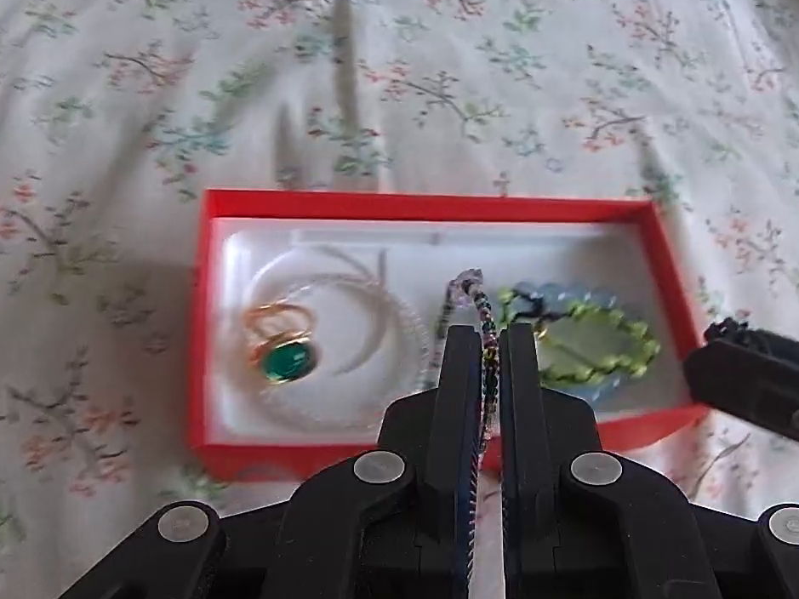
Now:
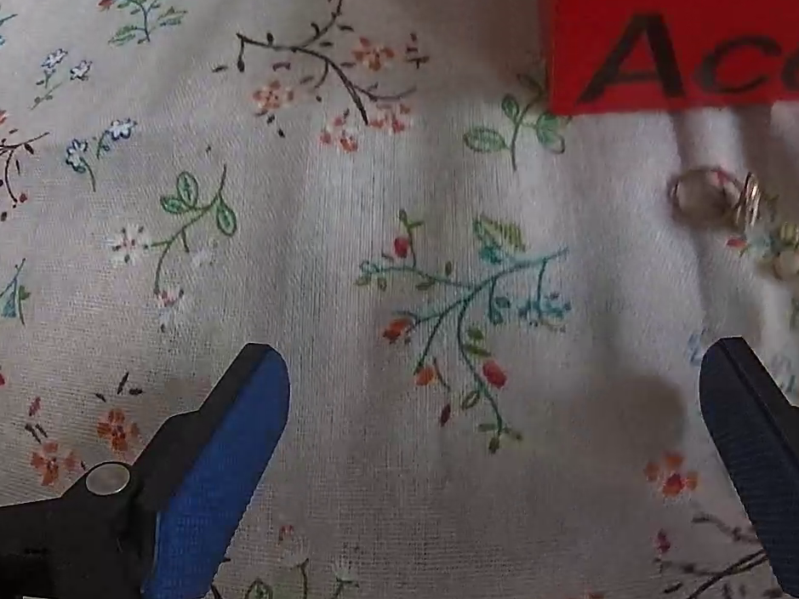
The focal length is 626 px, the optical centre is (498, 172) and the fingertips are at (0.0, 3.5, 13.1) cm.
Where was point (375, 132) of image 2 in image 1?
[104, 483]
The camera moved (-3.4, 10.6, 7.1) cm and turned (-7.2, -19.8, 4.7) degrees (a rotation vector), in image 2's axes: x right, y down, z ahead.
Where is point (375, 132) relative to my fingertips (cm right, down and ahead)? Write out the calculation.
Match in image 1: (104, 483)
Lens distortion: too large to triangulate
Depth ≈ 15.1 cm
Right of the camera = (x - centre x) * depth / focal length = (375 - 498) * 15.1 / 626 = -3.0 cm
Down from the camera = (y - centre y) * depth / focal length = (132 - 172) * 15.1 / 626 = -1.0 cm
From the fingertips = (right, down, depth) - fingertips = (-3.0, -1.0, 15.1) - (0.0, 3.5, 13.1) = (-3.0, -4.5, 2.0) cm
Between the fingers? no
